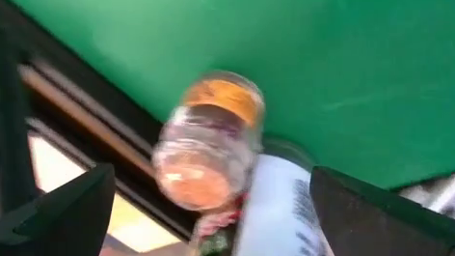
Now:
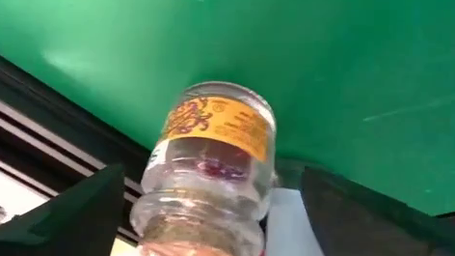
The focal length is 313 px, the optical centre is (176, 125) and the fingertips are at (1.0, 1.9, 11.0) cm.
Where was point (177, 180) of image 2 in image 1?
[192, 127]
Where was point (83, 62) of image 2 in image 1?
[122, 50]
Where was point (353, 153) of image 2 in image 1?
[319, 134]
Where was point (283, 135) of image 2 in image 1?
[271, 117]
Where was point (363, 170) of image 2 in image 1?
[328, 149]
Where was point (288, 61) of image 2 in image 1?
[274, 58]
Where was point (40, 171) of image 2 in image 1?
[83, 145]
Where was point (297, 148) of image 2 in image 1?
[279, 128]
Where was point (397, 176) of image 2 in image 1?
[353, 156]
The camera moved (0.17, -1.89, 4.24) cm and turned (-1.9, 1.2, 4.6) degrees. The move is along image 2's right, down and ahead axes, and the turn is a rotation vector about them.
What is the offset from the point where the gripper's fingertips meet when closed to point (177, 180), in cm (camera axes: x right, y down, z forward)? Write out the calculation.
In image 1: (192, 127)
Lens distortion: small
With the camera's turn undone = (192, 127) rotated by (1.9, -1.2, -4.6) degrees = (185, 116)
Disparity in y = 116 - 180 = -64 px
Pixels from centre = 116 - 125 = -9 px
Depth = (focal length · move down - pixels from centre · move ahead) / disparity = (313 · (-1.89) - (-9) · 4.24) / (-64) = (-591.57 - (-38.16)) / (-64) = -553.41 / (-64) = 8.6 cm
Right of the camera = (x - centre x) · depth / focal length = (177 - 176) · 8.6 / 313 = 0.0 cm
Down from the camera = (y - centre y) · depth / focal length = (180 - 125) · 8.6 / 313 = 1.5 cm
Offset = (right, down, depth) - fingertips = (0.0, 1.5, 8.6) - (1.0, 1.9, 11.0) = (-1.0, -0.4, -2.4) cm
Between the fingers? maybe
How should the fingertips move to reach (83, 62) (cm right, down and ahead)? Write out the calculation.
In image 1: (122, 50)
Lens distortion: small
With the camera's turn undone = (122, 50) rotated by (1.9, -1.2, -4.6) degrees = (108, 44)
Disparity in x = 108 - 83 = 25 px
Pixels from centre = 108 - 176 = -68 px
Depth = (focal length · move right - pixels from centre · move ahead) / disparity = (313 · 0.17 - (-68) · 4.24) / 25 = (53.21 - (-288.32)) / 25 = 341.53 / 25 = 13.7 cm
Right of the camera = (x - centre x) · depth / focal length = (83 - 176) · 13.7 / 313 = -4.1 cm
Down from the camera = (y - centre y) · depth / focal length = (62 - 125) · 13.7 / 313 = -2.8 cm
Offset = (right, down, depth) - fingertips = (-4.1, -2.8, 13.7) - (1.0, 1.9, 11.0) = (-5.1, -4.7, 2.7) cm
Between the fingers? no
